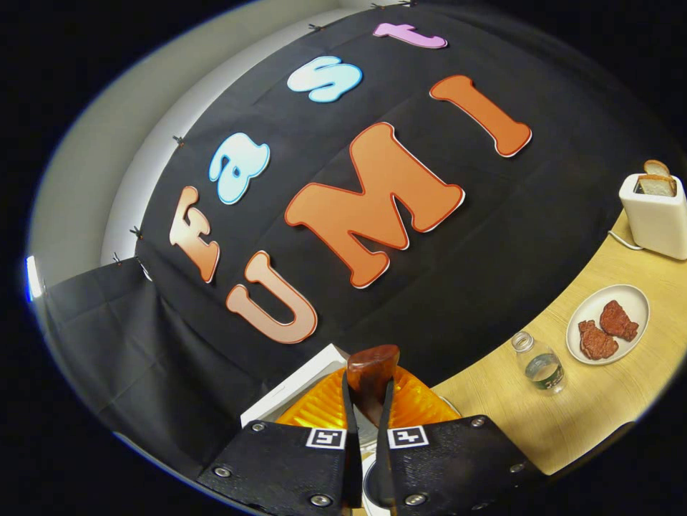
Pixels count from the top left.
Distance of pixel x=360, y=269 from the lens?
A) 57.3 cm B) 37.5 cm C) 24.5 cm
A) 57.3 cm
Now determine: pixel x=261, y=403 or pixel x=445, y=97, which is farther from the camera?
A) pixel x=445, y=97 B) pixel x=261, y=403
A) pixel x=445, y=97
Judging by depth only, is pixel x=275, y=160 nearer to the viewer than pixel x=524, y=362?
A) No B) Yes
A) No
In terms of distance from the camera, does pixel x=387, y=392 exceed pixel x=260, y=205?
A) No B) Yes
A) No
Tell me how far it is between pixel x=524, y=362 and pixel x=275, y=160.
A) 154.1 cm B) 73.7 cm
B) 73.7 cm
